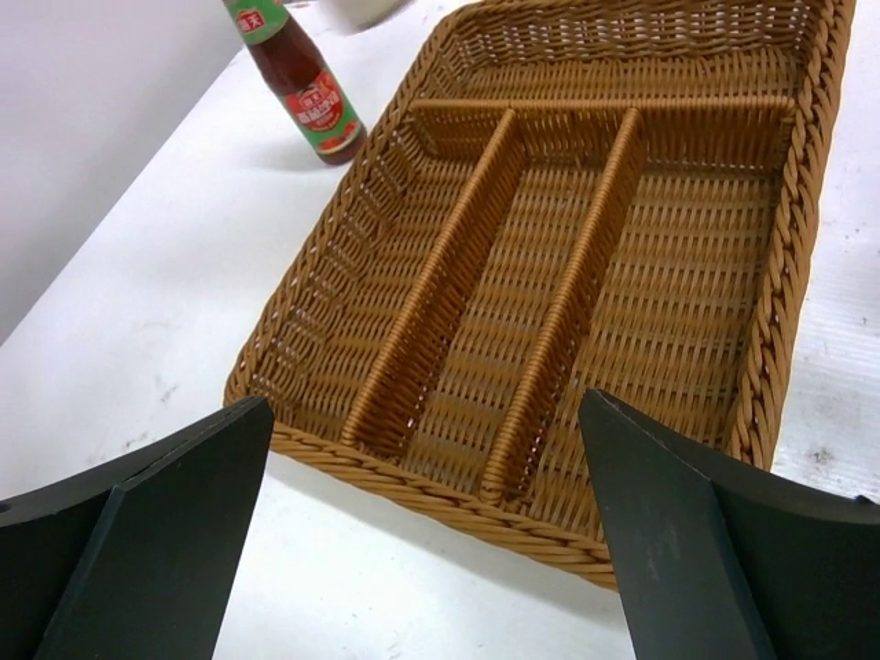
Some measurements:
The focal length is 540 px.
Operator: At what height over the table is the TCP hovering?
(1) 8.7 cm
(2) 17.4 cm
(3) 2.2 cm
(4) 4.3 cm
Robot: 2
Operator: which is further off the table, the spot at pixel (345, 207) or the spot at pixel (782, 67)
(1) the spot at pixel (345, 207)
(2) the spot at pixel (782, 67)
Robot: 1
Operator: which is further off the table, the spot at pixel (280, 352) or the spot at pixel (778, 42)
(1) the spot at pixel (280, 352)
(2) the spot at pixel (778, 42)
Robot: 1
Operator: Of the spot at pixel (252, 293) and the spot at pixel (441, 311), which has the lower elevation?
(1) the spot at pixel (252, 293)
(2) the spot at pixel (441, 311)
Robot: 1
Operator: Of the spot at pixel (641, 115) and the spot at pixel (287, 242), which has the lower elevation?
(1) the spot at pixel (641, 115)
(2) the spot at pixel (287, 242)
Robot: 2
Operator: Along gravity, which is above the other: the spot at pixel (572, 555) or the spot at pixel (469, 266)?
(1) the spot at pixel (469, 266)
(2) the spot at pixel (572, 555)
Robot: 2
